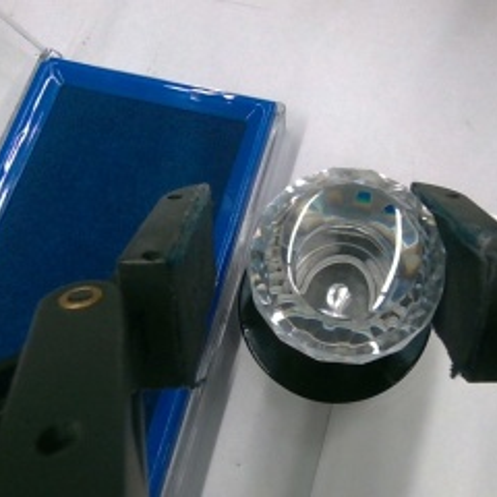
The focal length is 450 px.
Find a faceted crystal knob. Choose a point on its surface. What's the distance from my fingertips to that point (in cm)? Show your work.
Where the fingertips would meet: at (306, 229), depth ≈ 10.8 cm
Faceted crystal knob: at (348, 249), depth ≈ 9.8 cm
Ahead = object depth − fingertip depth = 9.8 − 10.8 = -1.0 cm
Right of the fingertips ≈ 0.9 cm
Down from the fingertips ≈ 0.5 cm
Total distance = √(ahead² + right² + down²) = √((-1.0)² + 0.9² + 0.5²) = 1.4 cm
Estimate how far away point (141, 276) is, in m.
0.079
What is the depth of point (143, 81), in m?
0.150
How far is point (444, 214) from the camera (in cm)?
9.4
